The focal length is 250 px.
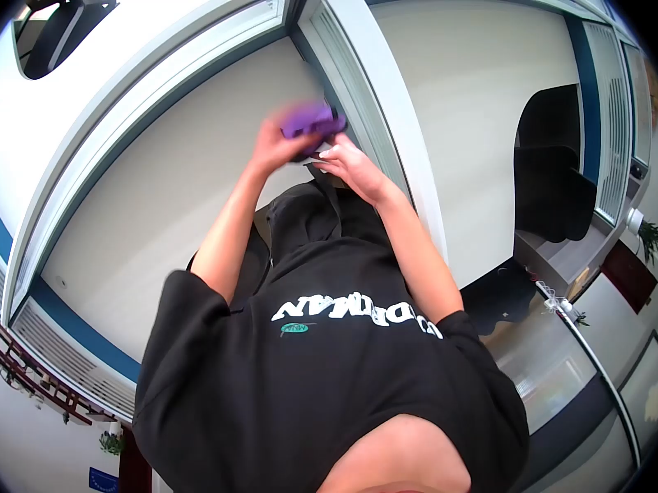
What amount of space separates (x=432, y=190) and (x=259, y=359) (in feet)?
1.159

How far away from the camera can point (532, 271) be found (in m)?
1.784

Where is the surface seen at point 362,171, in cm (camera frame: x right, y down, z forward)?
(4.6, -10.1, 32.8)

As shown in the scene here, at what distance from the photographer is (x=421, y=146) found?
343 mm

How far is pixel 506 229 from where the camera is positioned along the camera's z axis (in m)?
1.016

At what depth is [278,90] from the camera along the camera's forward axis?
1.844ft

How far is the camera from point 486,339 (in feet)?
5.926

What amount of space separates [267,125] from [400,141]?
20.5 cm

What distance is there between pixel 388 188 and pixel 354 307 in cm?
17.8

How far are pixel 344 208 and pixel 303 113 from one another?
19.3cm

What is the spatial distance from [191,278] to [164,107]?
45.1cm

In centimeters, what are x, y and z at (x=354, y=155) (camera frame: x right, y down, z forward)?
(3.5, -12.3, 32.3)

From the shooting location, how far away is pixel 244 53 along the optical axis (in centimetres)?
46.6

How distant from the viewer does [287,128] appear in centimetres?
36.1

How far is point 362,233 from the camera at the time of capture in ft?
1.468

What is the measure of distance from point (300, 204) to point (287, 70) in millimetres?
370

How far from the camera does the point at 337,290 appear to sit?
288 millimetres

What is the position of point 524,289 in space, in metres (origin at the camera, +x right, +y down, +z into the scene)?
(1.809, 0.374, 1.783)
